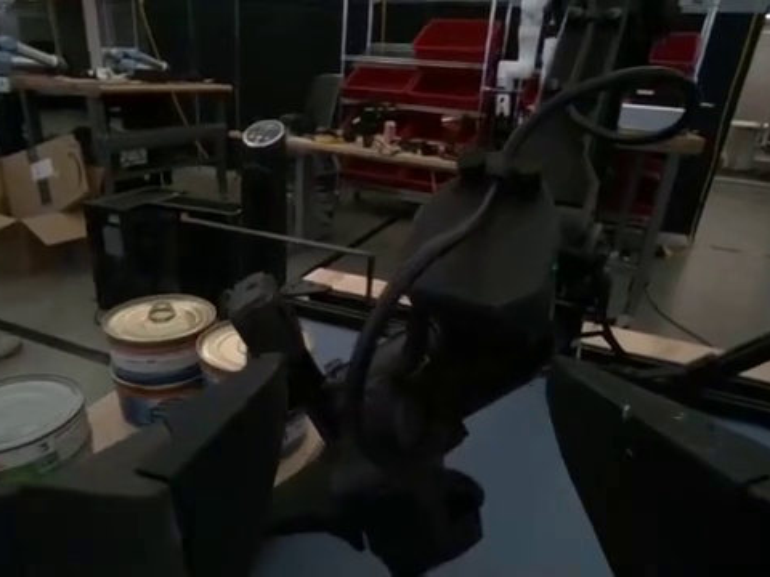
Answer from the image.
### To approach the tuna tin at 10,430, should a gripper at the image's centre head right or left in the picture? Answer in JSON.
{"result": "left"}

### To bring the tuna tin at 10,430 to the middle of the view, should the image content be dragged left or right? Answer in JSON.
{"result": "right"}

